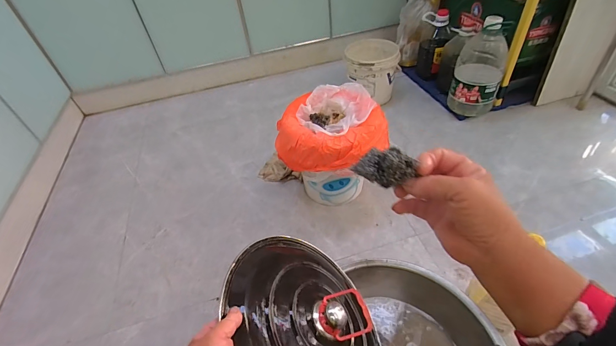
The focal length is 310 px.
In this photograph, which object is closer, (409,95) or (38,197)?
(38,197)

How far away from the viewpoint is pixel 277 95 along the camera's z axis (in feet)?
4.383

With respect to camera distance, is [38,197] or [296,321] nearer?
[296,321]

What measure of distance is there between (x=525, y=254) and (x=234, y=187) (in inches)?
34.64

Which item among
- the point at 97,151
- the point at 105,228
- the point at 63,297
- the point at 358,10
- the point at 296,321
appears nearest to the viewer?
the point at 296,321

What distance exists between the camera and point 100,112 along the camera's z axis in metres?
1.411

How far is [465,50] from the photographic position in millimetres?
1071

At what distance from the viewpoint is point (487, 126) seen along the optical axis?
1115 millimetres

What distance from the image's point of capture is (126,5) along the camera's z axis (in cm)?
123.2

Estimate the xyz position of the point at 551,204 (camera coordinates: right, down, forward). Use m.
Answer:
(0.663, 0.086, 0.845)

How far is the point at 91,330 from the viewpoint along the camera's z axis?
717 millimetres

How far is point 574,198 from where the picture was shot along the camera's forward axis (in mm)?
848

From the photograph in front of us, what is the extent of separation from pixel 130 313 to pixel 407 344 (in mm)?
627

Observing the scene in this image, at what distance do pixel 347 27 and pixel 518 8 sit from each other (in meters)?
0.720

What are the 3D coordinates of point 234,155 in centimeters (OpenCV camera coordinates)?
(-26.8, -6.5, 113.2)

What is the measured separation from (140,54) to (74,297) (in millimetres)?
1008

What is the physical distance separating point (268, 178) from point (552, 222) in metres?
0.810

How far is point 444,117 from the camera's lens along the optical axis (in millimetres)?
1183

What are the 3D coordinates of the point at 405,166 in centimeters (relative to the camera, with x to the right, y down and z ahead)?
(8.7, -0.6, 27.8)

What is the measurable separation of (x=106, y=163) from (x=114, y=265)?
49.1cm

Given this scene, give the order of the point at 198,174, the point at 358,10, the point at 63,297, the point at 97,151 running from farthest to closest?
1. the point at 358,10
2. the point at 97,151
3. the point at 198,174
4. the point at 63,297

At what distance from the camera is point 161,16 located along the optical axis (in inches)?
50.74

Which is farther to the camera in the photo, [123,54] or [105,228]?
[123,54]
